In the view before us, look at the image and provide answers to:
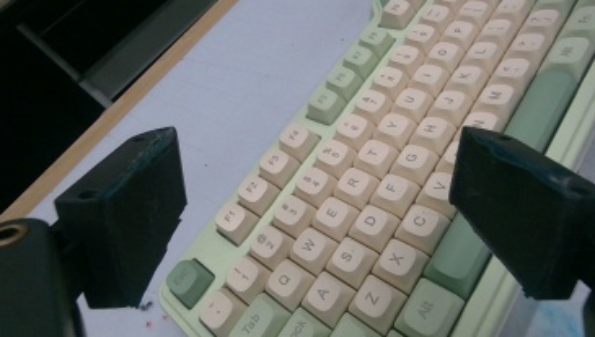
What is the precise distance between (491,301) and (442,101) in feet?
0.321

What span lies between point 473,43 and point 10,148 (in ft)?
5.776

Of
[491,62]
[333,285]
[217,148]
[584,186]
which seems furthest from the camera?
[217,148]

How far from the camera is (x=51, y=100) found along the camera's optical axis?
4.677 feet

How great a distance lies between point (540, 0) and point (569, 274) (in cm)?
18.5

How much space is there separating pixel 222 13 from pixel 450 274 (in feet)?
1.417

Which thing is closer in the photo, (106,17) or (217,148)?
(217,148)

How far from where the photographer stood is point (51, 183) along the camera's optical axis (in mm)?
389

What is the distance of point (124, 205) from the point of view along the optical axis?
73 millimetres

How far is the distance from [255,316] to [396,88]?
0.138m

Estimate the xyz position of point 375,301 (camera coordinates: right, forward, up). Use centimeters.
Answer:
(3.0, 13.7, -5.2)

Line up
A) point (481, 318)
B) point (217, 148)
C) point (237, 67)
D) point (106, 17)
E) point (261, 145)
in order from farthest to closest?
point (106, 17) > point (237, 67) > point (217, 148) > point (261, 145) > point (481, 318)

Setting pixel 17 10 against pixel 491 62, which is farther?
pixel 17 10

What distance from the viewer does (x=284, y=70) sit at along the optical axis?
31.2 cm

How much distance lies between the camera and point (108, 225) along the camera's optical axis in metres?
0.068

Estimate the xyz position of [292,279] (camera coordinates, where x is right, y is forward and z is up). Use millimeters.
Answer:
(-2, 156, -49)

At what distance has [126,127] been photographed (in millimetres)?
371

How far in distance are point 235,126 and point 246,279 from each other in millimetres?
160

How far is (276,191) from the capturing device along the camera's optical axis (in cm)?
19.0

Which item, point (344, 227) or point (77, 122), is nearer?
point (344, 227)

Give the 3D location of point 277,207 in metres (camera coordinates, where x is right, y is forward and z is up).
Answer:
(-0.010, 0.185, -0.020)

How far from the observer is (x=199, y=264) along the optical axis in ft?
0.600

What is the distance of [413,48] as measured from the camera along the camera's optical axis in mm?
206
